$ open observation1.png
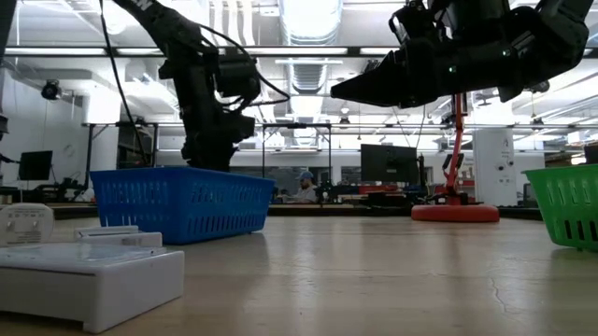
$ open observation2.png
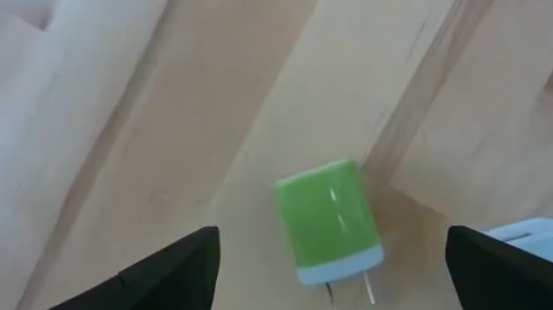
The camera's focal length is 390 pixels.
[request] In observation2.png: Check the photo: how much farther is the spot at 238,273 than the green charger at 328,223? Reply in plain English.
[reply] 3.1 cm behind.
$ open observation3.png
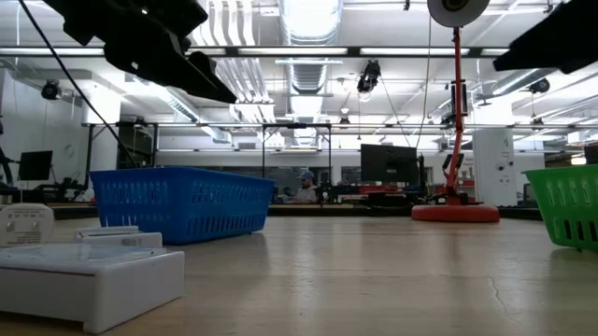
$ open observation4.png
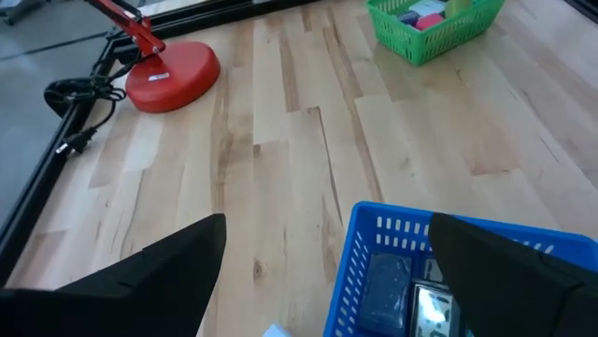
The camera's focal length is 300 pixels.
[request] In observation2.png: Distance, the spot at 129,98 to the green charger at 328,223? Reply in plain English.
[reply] Just about 9.0 cm.
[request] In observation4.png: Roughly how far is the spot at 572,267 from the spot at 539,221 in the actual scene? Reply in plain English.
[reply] Approximately 23.5 cm.
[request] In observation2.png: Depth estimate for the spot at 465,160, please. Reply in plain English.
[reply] Roughly 14.2 cm from the viewpoint.
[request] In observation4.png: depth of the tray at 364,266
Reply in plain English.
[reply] I'd estimate 24.7 cm.
